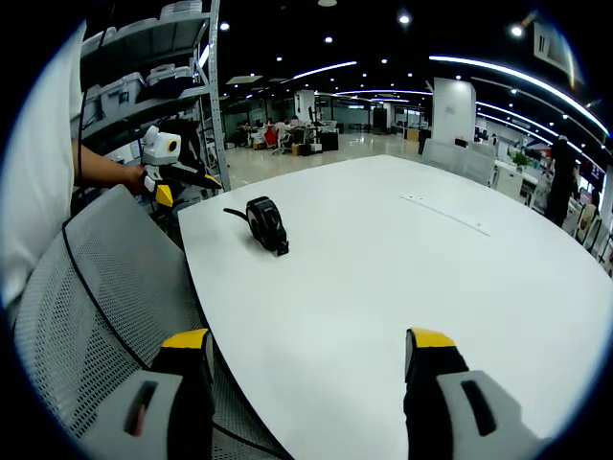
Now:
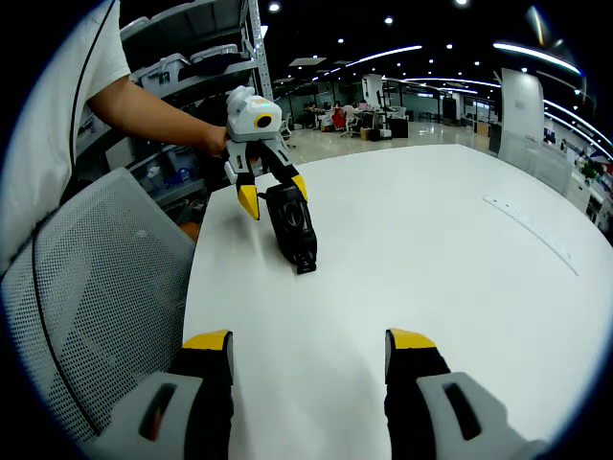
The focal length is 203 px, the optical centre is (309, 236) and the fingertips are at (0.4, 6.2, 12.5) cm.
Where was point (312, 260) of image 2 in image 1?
[286, 246]
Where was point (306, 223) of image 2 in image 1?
[279, 222]
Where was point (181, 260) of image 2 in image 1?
[177, 265]
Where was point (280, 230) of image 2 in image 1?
[262, 228]
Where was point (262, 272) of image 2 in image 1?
[251, 260]
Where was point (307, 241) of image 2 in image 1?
[280, 234]
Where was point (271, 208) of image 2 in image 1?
[255, 214]
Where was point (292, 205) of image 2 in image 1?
[270, 210]
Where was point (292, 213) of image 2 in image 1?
[271, 215]
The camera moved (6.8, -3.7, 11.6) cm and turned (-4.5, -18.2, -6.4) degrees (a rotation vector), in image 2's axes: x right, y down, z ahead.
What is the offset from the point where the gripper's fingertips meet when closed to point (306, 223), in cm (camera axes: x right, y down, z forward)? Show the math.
In image 1: (279, 222)
Lens distortion: small
Without the rotation = (279, 222) rotated by (4.5, 18.2, 6.4) degrees = (347, 206)
Parallax in x = 347 − 306 = 41 px
Pixels from centre = 347 − 309 = 38 px
Depth = (focal length × move right − pixels from centre × move ahead) ÷ parallax = (203 × 6.8 − 38 × 11.6) ÷ 41 = (1380.4 − 440.8) ÷ 41 = 939.6 ÷ 41 = 22.9 cm
Right of the camera = (x − centre x) × depth ÷ focal length = (306 − 309) × 22.9 ÷ 203 = -0.3 cm
Down from the camera = (y − centre y) × depth ÷ focal length = (223 − 236) × 22.9 ÷ 203 = -1.5 cm
Offset = (right, down, depth) − fingertips = (-0.3, -1.5, 22.9) − (0.4, 6.2, 12.5) = (-0.7, -7.7, 10.4) cm
Would the fingertips close on that exact spot? no
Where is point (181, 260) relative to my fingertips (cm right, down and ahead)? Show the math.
In image 1: (177, 265)
Lens distortion: noticeable, but triangulation still works here
Without the rotation = (177, 265) rotated by (4.5, 18.2, 6.4) degrees = (254, 237)
Parallax in x = 254 − 181 = 73 px
Pixels from centre = 254 − 309 = -55 px
Depth = (focal length × move right − pixels from centre × move ahead) ÷ parallax = (203 × 6.8 − (-55) × 11.6) ÷ 73 = (1380.4 − (-638)) ÷ 73 = 2018.4 ÷ 73 = 27.6 cm
Right of the camera ≈ -20.5 cm
Down from the camera ≈ 3.8 cm
Offset = (right, down, depth) − fingertips = (-20.5, 3.8, 27.6) − (0.4, 6.2, 12.5) = (-20.9, -2.4, 15.1) cm
Would the fingertips close on that exact spot? no
